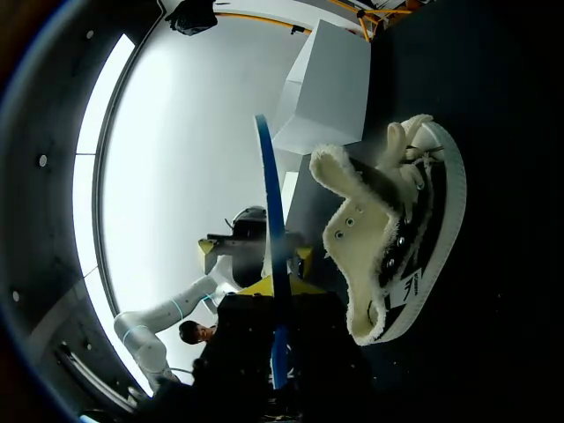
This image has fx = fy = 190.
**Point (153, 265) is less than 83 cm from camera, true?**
No.

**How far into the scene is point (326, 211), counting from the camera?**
I'd say 41.9 cm.

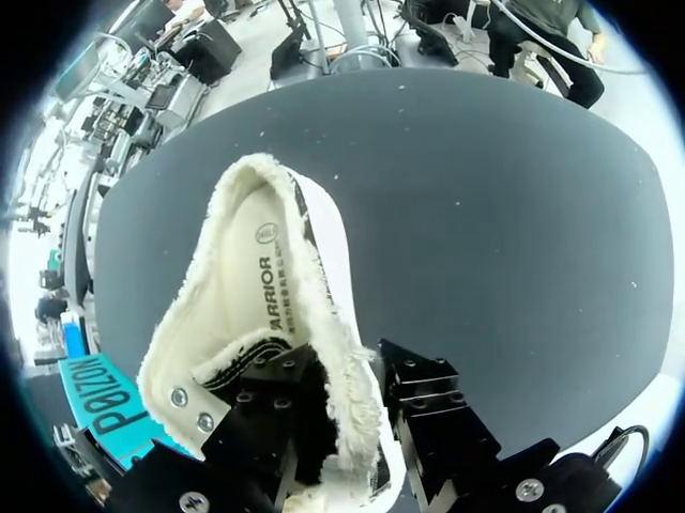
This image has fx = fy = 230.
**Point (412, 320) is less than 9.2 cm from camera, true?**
No.

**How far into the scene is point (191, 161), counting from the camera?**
I'd say 18.6 cm.

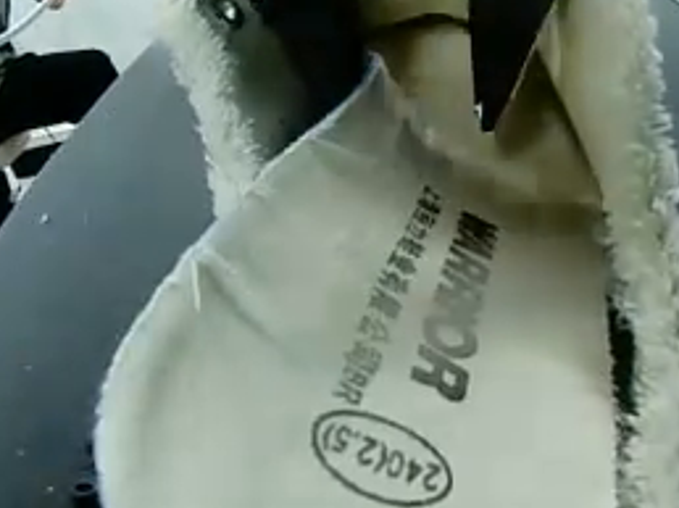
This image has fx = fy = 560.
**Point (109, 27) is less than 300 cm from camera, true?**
Yes.

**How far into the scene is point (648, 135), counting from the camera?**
I'd say 8.2 cm.

